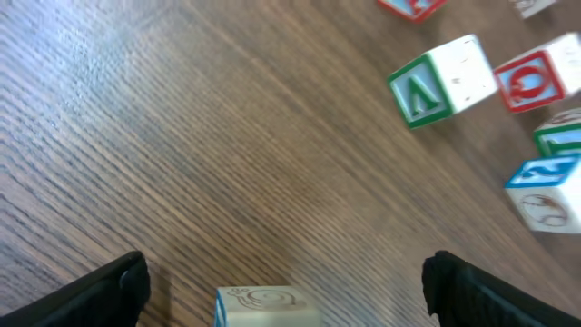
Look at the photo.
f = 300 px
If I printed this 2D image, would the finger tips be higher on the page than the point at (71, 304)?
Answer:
yes
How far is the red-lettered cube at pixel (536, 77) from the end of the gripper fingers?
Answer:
around 0.172 m
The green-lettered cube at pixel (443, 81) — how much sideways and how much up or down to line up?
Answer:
0.066 m right, 0.049 m up
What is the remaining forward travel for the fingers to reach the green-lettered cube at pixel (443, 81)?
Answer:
around 0.058 m
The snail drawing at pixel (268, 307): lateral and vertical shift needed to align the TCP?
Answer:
0.006 m left, 0.009 m down
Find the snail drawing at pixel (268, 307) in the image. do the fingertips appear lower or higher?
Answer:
higher
